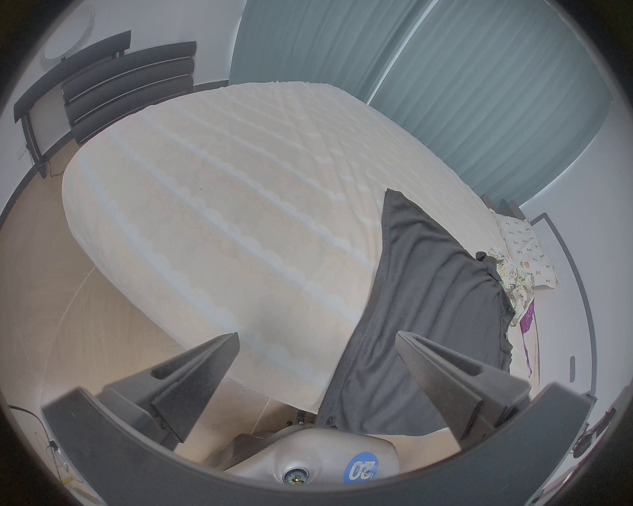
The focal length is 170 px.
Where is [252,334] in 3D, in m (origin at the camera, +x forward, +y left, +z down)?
(0.143, 0.059, 0.075)

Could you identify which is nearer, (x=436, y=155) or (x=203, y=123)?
(x=203, y=123)

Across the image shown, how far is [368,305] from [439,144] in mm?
1687

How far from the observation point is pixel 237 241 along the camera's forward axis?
6.95 inches

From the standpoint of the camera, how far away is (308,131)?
35.1 cm

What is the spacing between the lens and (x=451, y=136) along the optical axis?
3.347 feet

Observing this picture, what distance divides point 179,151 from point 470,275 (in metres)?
0.663

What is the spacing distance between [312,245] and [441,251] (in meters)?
0.297

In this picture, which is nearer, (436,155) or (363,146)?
(363,146)

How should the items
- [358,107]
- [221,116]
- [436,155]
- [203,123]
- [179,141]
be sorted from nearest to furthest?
[179,141], [203,123], [221,116], [358,107], [436,155]

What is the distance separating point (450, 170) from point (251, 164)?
130.3 cm

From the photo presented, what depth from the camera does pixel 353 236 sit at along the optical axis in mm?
244

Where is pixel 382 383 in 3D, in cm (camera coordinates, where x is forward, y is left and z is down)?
(15.8, -7.6, 14.9)

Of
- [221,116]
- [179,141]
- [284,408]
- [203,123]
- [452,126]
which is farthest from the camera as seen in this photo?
[452,126]

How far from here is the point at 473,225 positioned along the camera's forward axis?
0.563 m

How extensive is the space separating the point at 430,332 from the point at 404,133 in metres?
1.105

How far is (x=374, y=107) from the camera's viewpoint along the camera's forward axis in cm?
112.8

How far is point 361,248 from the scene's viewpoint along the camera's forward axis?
23.9 centimetres

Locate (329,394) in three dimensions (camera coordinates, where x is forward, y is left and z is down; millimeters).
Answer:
(140, -14, 140)

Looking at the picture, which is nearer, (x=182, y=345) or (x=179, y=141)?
(x=182, y=345)

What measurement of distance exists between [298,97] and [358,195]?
51.1 cm

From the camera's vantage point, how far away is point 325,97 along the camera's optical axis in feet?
2.004

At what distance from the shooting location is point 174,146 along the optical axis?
0.657 ft
